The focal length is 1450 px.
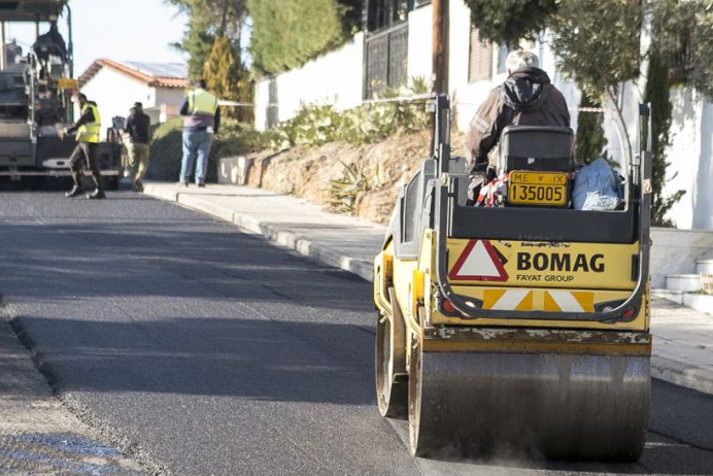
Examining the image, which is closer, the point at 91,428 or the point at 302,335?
the point at 91,428

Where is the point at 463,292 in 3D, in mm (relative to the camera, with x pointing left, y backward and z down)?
(-546, -7399, 277)

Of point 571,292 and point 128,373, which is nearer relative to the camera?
point 571,292

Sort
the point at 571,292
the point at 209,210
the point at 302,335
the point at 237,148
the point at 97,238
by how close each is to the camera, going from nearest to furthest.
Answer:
1. the point at 571,292
2. the point at 302,335
3. the point at 97,238
4. the point at 209,210
5. the point at 237,148

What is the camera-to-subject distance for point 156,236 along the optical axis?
1944 cm

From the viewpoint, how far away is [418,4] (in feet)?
104

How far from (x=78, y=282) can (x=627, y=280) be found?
27.6ft

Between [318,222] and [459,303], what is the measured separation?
14922mm

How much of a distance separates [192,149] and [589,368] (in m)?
21.4

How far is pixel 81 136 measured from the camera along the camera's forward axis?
79.5ft

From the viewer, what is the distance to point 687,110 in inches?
706

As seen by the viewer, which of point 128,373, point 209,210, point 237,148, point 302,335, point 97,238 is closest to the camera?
point 128,373

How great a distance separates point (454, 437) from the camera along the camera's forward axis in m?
7.55

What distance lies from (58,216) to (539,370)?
1476cm

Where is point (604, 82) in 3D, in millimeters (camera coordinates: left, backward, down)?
(-3140, -18293, -1965)

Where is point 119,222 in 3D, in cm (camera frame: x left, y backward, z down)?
(342, -2095, -23)

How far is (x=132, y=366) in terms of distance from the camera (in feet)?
34.0

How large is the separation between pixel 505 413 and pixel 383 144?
57.6ft

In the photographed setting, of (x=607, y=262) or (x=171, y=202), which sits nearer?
(x=607, y=262)

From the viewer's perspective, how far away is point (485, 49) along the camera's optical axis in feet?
87.7

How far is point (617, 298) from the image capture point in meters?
7.42

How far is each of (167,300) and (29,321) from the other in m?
1.88

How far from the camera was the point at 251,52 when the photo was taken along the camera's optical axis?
4212cm
